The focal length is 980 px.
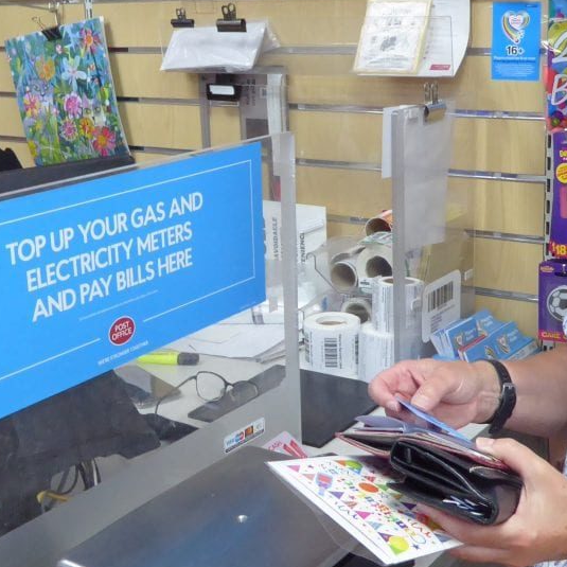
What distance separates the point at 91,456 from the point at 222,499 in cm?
22

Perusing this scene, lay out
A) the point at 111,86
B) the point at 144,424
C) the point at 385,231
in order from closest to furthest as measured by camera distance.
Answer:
the point at 144,424, the point at 385,231, the point at 111,86

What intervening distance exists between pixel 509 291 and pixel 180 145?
1.11 metres

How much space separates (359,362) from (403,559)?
3.81 ft

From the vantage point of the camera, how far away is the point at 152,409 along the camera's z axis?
158 cm

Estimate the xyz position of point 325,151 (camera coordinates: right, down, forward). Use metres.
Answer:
(0.11, -0.34, 2.52)

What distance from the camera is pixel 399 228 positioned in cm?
206

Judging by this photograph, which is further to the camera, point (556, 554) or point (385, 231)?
point (385, 231)

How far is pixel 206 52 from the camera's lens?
267cm

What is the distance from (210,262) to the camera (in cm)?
159

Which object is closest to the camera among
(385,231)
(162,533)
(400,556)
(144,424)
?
(400,556)

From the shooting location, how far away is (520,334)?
2.35m

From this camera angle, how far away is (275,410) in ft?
5.90

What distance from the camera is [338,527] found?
1.13m

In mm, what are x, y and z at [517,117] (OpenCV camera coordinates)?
(541, -384, 2249)

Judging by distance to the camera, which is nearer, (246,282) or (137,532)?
(137,532)

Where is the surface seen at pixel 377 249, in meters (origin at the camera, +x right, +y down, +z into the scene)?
(0.21, -0.08, 2.21)

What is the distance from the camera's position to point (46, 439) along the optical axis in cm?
140

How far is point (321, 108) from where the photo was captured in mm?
2527

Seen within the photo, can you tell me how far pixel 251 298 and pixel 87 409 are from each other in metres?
0.38

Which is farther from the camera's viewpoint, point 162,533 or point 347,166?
point 347,166

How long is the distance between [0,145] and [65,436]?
7.54 ft

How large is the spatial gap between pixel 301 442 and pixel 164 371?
442 millimetres
